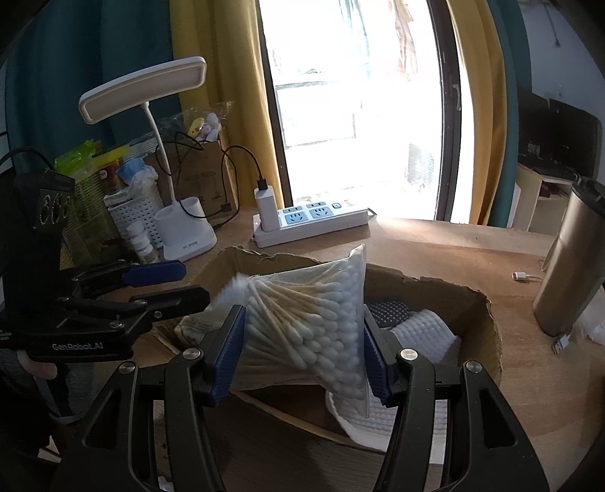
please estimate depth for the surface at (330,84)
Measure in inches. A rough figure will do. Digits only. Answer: 35
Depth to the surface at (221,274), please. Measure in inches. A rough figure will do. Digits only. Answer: 10
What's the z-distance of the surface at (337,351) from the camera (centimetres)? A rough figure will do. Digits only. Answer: 8
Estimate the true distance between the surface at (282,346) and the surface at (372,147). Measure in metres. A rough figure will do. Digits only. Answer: 1.14
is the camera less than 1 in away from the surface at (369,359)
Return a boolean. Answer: False
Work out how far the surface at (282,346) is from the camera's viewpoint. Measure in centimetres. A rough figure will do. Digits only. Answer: 10
